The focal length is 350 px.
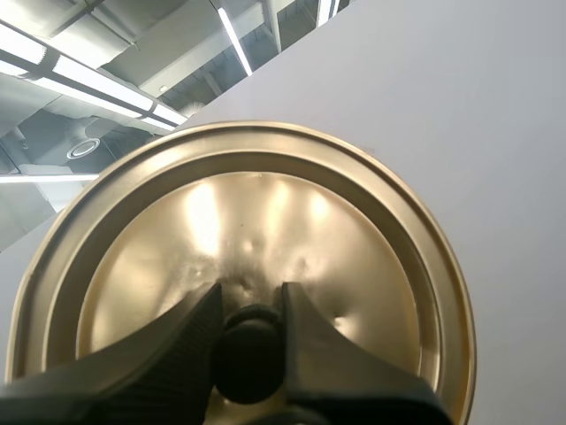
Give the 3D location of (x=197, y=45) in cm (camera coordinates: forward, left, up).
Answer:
(246.3, 66.1, 119.7)

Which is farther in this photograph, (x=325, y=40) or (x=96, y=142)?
(x=96, y=142)

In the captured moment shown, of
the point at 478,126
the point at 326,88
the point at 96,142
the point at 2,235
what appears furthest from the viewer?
the point at 96,142

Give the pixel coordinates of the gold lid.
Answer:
[354, 266]

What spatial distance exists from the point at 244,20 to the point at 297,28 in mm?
554

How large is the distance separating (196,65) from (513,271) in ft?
9.077

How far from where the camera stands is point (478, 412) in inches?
14.92

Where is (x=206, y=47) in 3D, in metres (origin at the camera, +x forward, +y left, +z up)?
(2.543, 0.616, 1.222)

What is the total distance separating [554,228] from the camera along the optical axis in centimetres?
37.2

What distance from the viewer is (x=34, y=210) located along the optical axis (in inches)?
85.77

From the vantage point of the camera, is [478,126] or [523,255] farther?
[478,126]

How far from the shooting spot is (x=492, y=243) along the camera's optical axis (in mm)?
382

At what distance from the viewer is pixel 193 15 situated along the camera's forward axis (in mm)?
2159

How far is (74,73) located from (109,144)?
143.8 centimetres

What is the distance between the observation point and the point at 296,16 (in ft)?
9.514

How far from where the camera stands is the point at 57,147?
2.242 metres

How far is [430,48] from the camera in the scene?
0.482 m

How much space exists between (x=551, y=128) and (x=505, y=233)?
14.7 cm
